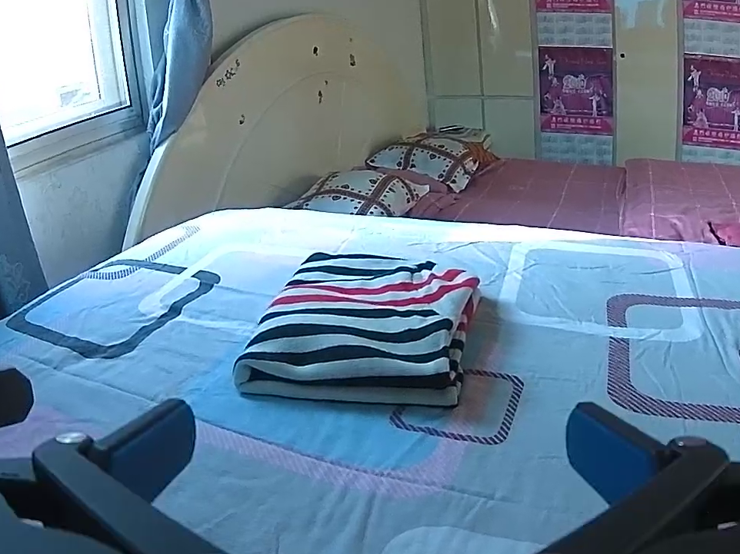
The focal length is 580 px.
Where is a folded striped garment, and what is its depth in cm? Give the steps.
Position in the image: (365, 338)
Edges: (259, 319), (466, 339)
Span in pixels = sqrt((466 - 259)**2 + (339 - 319)**2) = 208 px
Physical span ~ 21.5 cm
Depth = focal length * physical span / span in pixels = 580 * 21.5 / 208 = 60.0 cm
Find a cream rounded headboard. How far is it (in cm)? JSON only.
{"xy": [276, 110], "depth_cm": 174.4}
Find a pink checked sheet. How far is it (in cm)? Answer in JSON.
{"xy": [553, 194], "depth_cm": 202.6}
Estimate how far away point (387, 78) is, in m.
2.480
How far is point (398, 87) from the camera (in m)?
2.607
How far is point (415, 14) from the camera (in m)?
2.818
